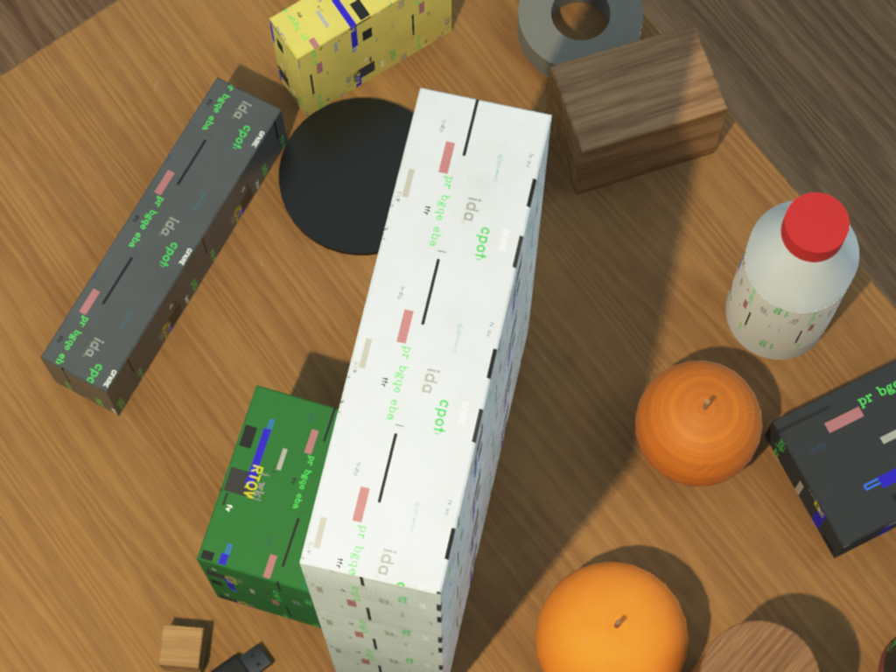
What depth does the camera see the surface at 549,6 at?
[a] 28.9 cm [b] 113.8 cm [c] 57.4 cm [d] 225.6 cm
b
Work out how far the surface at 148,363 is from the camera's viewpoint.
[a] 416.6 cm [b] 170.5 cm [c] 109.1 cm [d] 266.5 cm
c
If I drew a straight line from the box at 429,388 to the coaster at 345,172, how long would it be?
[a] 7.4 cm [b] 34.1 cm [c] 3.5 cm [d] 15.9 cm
b
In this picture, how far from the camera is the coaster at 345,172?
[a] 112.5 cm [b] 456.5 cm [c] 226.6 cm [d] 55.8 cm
a
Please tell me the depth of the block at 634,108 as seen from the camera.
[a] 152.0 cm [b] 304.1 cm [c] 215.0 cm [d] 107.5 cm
d
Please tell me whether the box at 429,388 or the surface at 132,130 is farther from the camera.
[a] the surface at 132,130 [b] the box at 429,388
a
